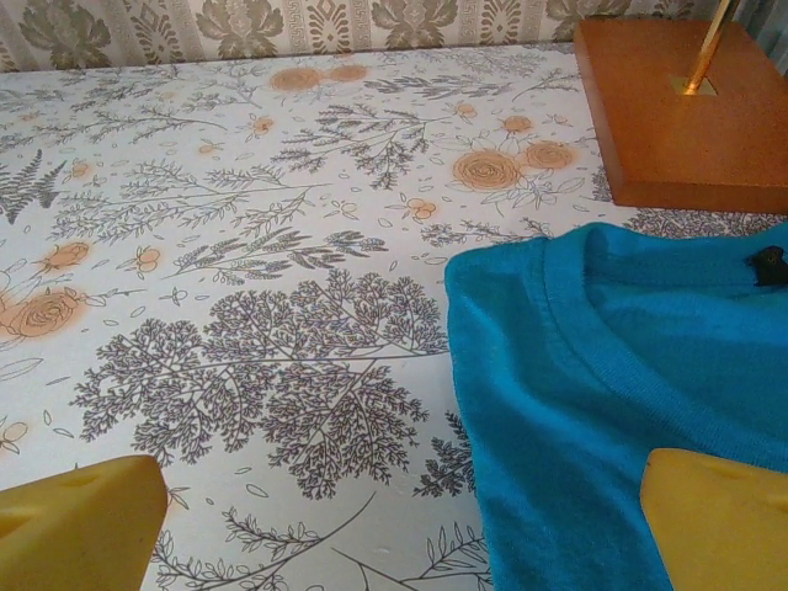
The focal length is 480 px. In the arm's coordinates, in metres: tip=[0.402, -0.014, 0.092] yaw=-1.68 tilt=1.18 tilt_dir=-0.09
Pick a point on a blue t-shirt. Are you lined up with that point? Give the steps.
Blue t-shirt: pixel (608, 344)
Spot straight below the gripper: (411, 574)
Gap right in the picture ≈ 0.069 m
Gap up in the picture ≈ 0.059 m
Picture right, in the arm's axes = (cos(yaw), sin(yaw)) = (cos(-1.68), sin(-1.68)) = (-0.109, -0.994)
Picture up, in the arm's axes = (-sin(yaw), cos(yaw)) = (0.994, -0.109)
Move = gap right · picture right + gap up · picture up = 0.069 · (-0.109, -0.994) + 0.059 · (0.994, -0.109) = (0.051, -0.075) m
New position = tip + move = (0.402, -0.014) + (0.051, -0.075) = (0.453, -0.089) m
Length of the move = √(0.051² + (-0.075)²) = 0.091 m
Lined up (within 0.02 m)? 0.091 ≥ 0.02, so no
